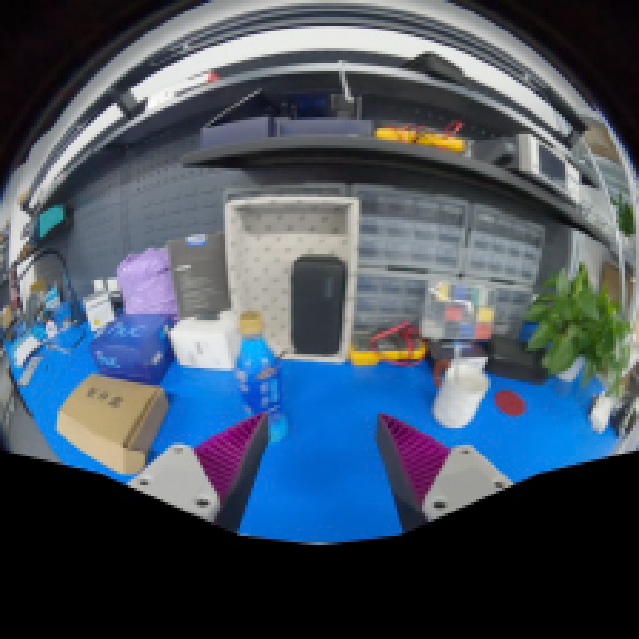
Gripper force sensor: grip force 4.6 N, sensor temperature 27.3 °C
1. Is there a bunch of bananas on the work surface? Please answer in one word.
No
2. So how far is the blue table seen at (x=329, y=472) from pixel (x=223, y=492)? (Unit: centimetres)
approx. 35.5 centimeters
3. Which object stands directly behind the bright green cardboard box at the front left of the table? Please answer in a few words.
That cardboard box is brown, not green.
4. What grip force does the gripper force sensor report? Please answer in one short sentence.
The reported grip force is 4.6 N.
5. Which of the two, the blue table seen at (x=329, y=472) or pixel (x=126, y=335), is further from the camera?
pixel (x=126, y=335)
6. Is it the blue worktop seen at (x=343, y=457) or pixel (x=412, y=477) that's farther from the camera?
the blue worktop seen at (x=343, y=457)
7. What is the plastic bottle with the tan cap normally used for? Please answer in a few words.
Holding a drink.
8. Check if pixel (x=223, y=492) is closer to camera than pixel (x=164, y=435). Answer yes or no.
yes
